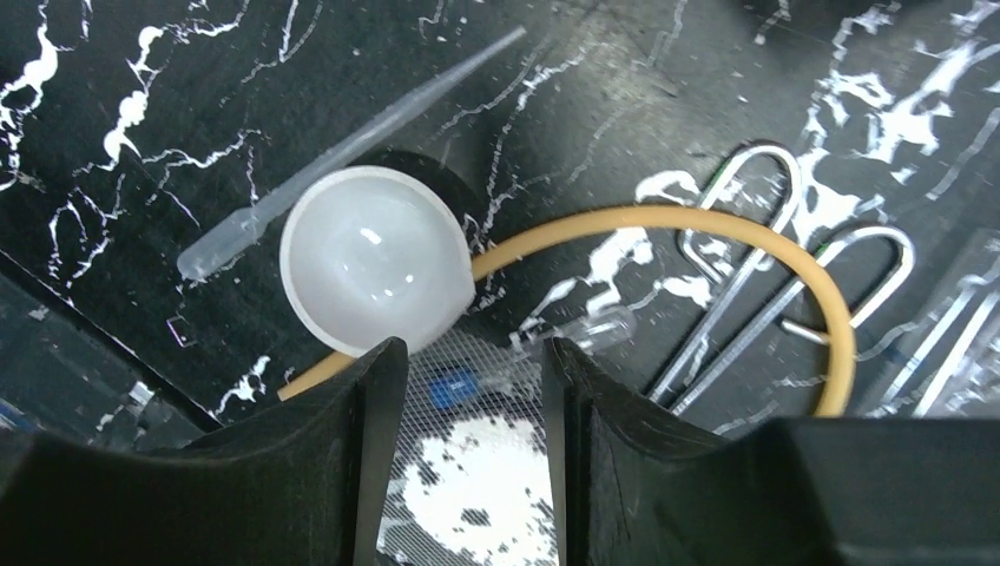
Should the hand be moved left or right to match up with the yellow rubber tube? To grasp the yellow rubber tube, the jaws have to slide right.
From the jaws, how far left or right is the small white bowl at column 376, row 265? The left-right offset of the small white bowl with respect to the end effector is 3.5 centimetres to the left.
Distance from the jaw tips to the small white bowl along the approach axis? The fingertips would come level with the small white bowl after a forward move of 4.0 centimetres.
Advance the TCP 11 centimetres along its approach direction: would it remain short of the yellow rubber tube? no
